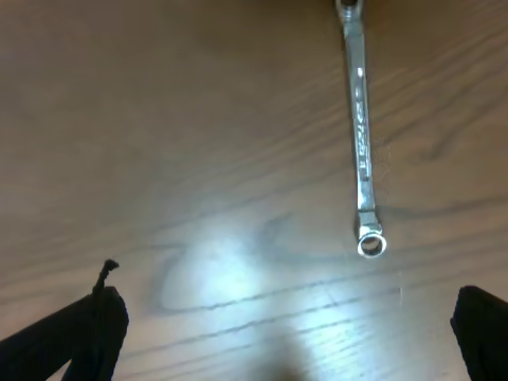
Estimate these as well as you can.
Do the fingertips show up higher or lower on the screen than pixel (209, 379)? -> higher
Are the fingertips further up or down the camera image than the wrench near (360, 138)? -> down
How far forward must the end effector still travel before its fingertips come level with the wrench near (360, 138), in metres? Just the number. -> 0.137
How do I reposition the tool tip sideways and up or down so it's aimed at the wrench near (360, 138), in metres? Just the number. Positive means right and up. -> (0.045, 0.011)
